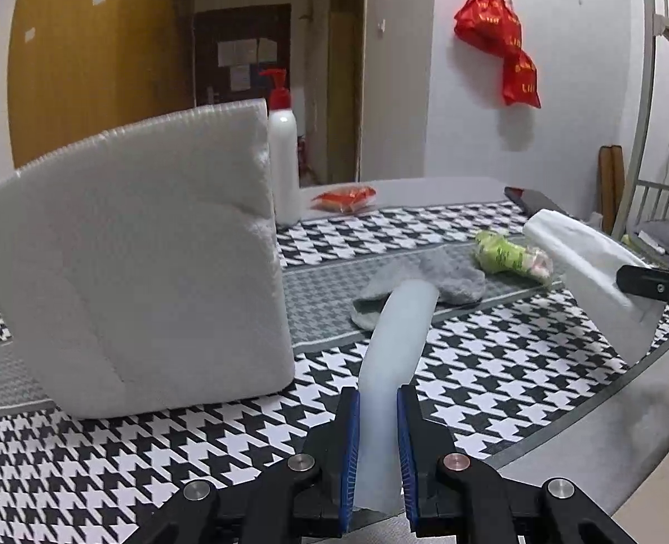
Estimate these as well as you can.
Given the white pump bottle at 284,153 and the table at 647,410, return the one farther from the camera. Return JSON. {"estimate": "white pump bottle"}
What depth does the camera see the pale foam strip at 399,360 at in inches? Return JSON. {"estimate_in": 5.1}
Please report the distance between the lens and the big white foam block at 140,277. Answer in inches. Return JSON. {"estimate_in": 5.6}
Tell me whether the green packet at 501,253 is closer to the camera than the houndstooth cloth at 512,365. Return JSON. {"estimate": false}
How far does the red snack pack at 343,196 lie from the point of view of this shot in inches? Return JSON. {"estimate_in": 18.4}
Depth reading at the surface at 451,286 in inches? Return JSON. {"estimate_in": 10.6}
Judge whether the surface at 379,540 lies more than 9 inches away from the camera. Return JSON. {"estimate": false}
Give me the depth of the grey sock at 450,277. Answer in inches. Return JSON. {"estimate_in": 11.5}
